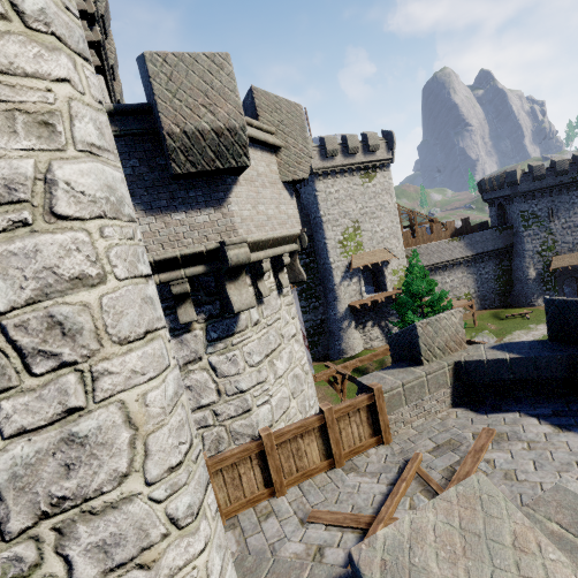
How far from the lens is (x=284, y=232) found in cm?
903

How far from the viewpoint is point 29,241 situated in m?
2.43

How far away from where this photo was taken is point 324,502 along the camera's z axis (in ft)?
19.7

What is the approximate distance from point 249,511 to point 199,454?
367 centimetres

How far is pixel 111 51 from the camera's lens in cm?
1439

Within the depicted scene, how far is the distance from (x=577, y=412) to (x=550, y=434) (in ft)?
3.20

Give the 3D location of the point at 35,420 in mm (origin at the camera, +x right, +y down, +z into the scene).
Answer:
(-1604, 840, 2483)

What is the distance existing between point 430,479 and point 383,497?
823 millimetres

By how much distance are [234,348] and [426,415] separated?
431 cm

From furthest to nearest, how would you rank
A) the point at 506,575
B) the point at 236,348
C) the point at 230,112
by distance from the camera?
1. the point at 236,348
2. the point at 230,112
3. the point at 506,575

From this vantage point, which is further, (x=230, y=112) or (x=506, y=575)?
(x=230, y=112)

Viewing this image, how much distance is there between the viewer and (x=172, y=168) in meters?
6.30

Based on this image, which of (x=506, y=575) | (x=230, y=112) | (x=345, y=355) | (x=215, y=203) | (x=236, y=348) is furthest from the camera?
(x=345, y=355)

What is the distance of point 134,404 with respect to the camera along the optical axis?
2767 millimetres

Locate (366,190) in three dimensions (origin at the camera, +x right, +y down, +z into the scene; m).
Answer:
(8.57, -10.74, 39.70)

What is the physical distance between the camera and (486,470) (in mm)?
5747

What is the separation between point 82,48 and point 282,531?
6.33 m

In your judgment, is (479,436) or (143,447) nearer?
(143,447)

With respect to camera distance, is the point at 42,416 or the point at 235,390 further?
the point at 235,390

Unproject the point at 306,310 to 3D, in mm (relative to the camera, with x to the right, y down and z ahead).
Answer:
(2137, 2364, 41248)

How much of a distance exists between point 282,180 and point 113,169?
662cm

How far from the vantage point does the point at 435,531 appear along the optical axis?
8.71 feet

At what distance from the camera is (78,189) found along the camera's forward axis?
2617 mm
